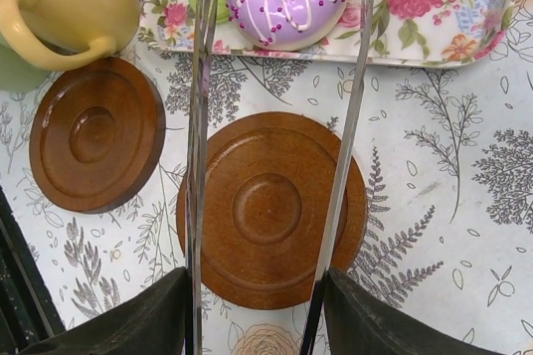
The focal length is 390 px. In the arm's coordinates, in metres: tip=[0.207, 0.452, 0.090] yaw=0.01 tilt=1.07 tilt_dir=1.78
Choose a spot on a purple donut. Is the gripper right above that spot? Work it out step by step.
Purple donut: pixel (291, 18)
Going straight down, the gripper lands at: (297, 281)
Error right in the image ≈ 0.007 m
Error up in the image ≈ 0.131 m
Image right, in the arm's axes = (cos(yaw), sin(yaw)) = (cos(0.01), sin(0.01)) = (1.000, 0.010)
Image up, in the arm's axes = (-sin(yaw), cos(yaw)) = (-0.010, 1.000)
Move = error right · image right + error up · image up = 0.007 · (1.000, 0.010) + 0.131 · (-0.010, 1.000) = (0.006, 0.131) m
Target = tip + move = (0.207, 0.452) + (0.006, 0.131) = (0.213, 0.583) m
Distance to move = √(0.006² + 0.131²) = 0.131 m
Lined up (within 0.02 m)? 0.131 ≥ 0.02, so no
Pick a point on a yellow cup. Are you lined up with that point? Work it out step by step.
Yellow cup: pixel (88, 19)
Going straight down, the gripper lands at: (297, 281)
Error right in the image ≈ -0.117 m
Error up in the image ≈ 0.156 m
Image right, in the arm's axes = (cos(yaw), sin(yaw)) = (cos(0.01), sin(0.01)) = (1.000, 0.010)
Image up, in the arm's axes = (-sin(yaw), cos(yaw)) = (-0.010, 1.000)
Move = error right · image right + error up · image up = -0.117 · (1.000, 0.010) + 0.156 · (-0.010, 1.000) = (-0.119, 0.155) m
Target = tip + move = (0.207, 0.452) + (-0.119, 0.155) = (0.088, 0.607) m
Distance to move = √((-0.119)² + 0.155²) = 0.195 m
Lined up (within 0.02 m)? 0.195 ≥ 0.02, so no
